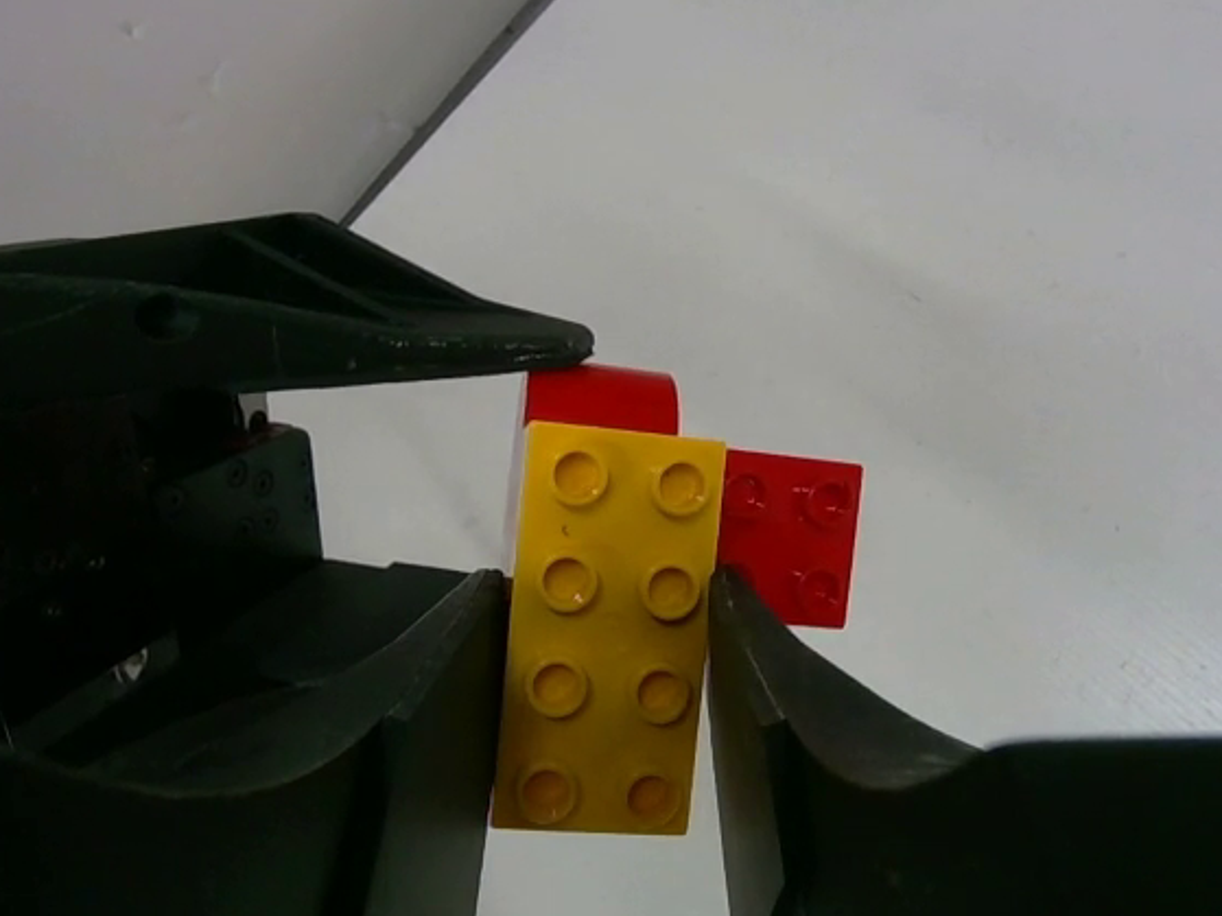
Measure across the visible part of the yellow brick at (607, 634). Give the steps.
Real size ≈ 6.1 cm
Opposite edges: (588, 829), (627, 433)
Size in the image = √((627 − 588)² + (829 − 433)²) = 398 px
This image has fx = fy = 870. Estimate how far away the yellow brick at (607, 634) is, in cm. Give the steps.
Depth = focal length × real size / size in the image = 870 × 6.1 / 398 = 13.3 cm
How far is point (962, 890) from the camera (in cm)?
3.9
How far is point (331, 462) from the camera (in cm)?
59.3
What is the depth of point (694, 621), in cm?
13.5
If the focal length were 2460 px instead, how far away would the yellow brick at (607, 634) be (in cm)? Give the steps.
Depth = focal length × real size / size in the image = 2460 × 6.1 / 398 = 37.7 cm
